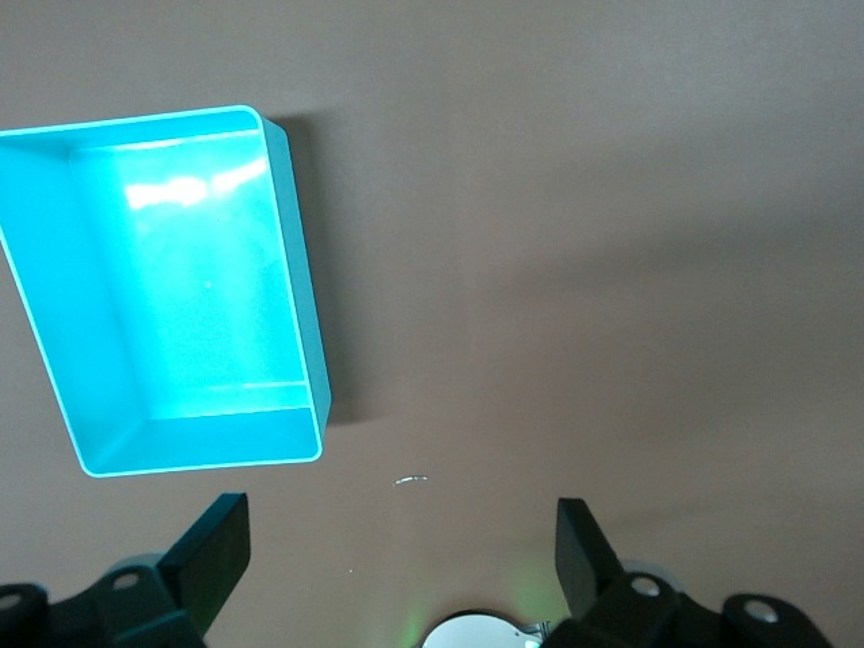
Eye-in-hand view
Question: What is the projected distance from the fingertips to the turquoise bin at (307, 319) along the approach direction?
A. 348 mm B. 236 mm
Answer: A. 348 mm

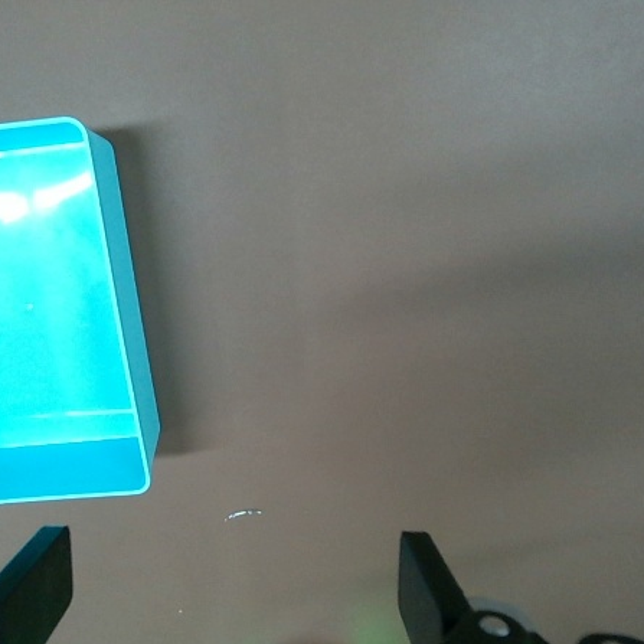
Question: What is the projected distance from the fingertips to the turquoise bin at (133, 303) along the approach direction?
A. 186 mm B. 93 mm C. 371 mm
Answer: C. 371 mm

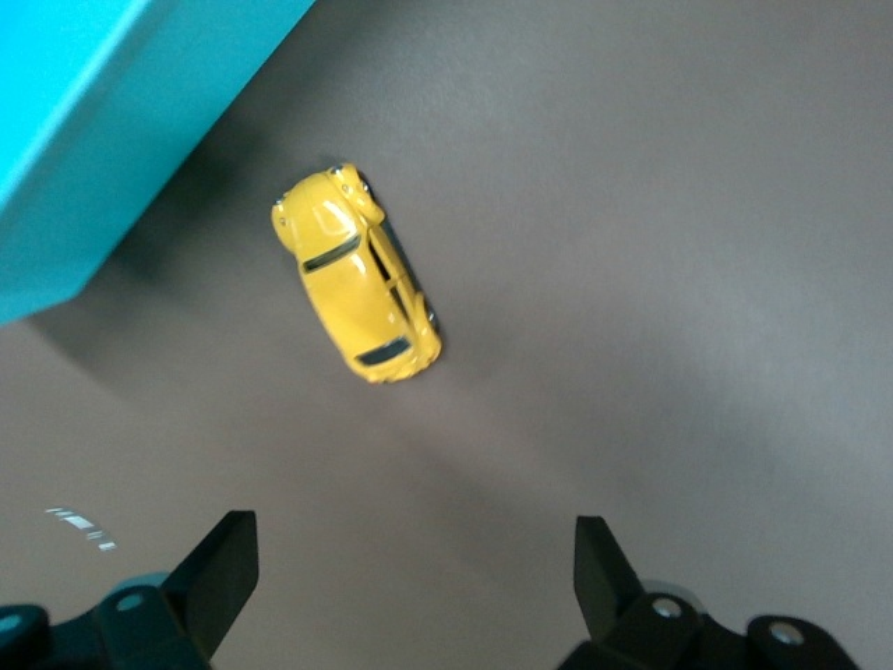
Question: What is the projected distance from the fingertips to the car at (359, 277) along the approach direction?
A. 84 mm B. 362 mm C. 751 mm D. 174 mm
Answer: A. 84 mm

